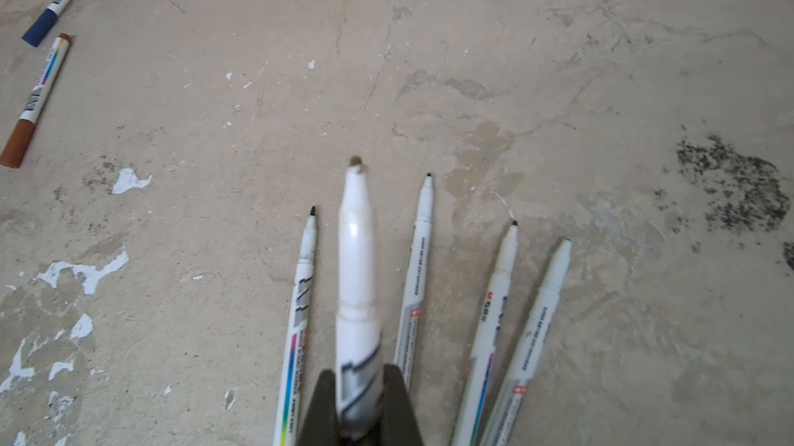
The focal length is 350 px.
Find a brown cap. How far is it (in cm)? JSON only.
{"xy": [10, 159], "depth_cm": 28.5}
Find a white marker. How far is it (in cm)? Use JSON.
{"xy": [519, 377], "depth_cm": 16.6}
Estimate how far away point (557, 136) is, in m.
0.22
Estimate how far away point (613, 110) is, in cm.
22.5
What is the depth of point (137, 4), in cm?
36.3
